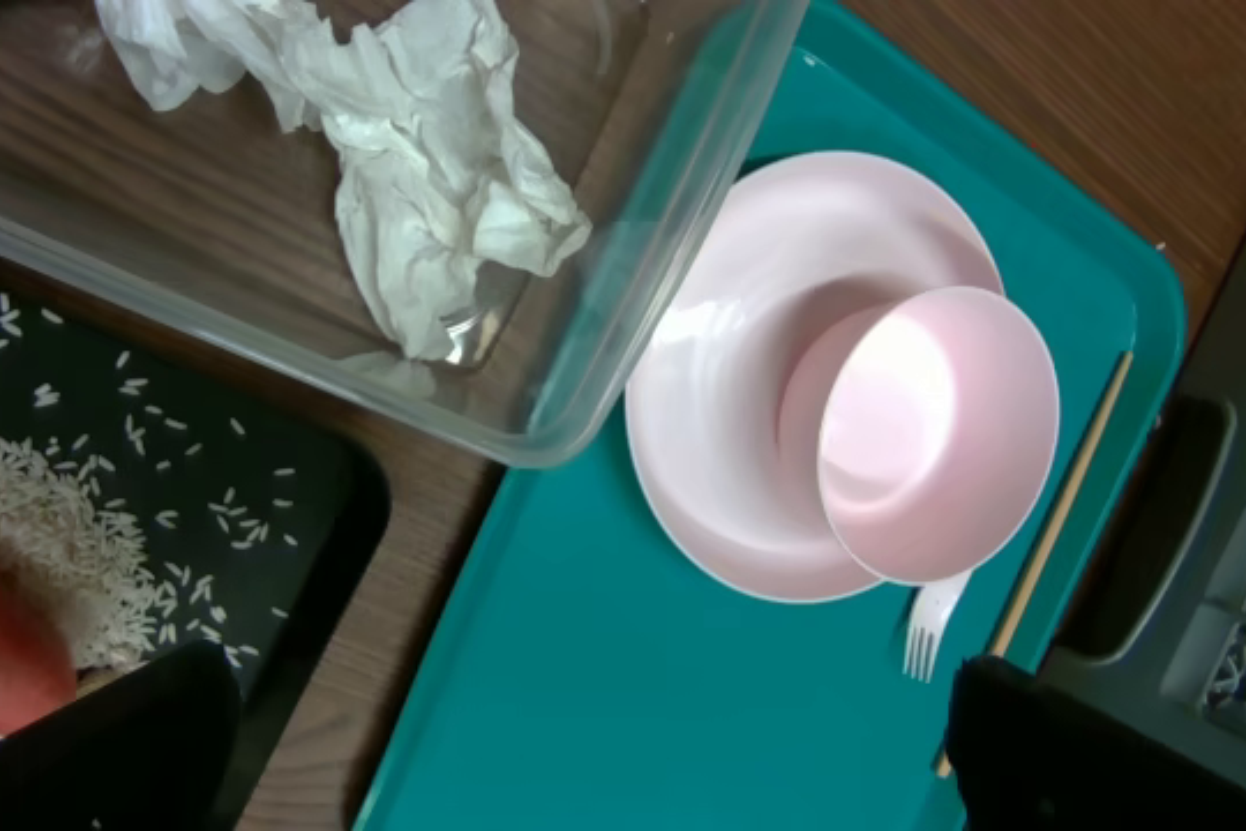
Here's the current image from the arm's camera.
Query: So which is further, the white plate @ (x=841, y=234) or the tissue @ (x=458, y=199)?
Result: the white plate
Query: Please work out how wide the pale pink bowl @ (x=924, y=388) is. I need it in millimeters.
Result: 115 mm
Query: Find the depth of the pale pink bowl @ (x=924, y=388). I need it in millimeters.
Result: 342 mm
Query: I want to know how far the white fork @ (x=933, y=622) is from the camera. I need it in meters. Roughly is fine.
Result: 0.37 m
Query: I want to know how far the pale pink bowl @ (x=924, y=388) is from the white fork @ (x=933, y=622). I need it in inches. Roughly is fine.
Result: 5 in
